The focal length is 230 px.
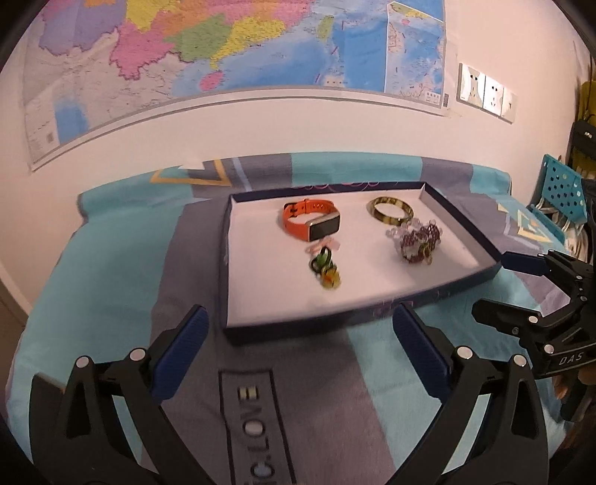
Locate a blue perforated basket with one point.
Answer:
(563, 194)

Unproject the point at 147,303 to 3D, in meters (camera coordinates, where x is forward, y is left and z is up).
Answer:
(0.179, 0.147, -0.060)

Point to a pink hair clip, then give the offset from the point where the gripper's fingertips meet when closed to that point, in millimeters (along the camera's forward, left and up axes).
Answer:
(331, 245), offset (106, -33, 30)

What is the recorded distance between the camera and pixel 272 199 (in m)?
0.291

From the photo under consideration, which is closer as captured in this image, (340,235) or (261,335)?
(261,335)

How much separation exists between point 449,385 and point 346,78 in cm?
38.7

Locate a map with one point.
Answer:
[224,49]

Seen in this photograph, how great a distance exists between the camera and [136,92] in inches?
9.34

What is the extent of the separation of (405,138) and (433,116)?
0.083 m

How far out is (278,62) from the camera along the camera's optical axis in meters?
0.263

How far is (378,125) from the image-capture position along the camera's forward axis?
34.8 cm

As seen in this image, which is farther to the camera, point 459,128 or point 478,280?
point 459,128

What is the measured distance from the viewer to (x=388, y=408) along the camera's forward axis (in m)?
0.118

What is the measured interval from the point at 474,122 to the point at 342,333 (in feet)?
1.725

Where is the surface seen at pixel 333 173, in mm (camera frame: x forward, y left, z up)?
(368, -57, 112)

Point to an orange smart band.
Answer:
(311,223)

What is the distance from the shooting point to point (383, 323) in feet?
0.570

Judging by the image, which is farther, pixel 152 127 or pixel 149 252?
pixel 152 127

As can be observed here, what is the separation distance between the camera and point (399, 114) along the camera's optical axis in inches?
13.26

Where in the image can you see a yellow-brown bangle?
(389, 211)

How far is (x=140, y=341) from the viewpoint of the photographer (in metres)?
0.148
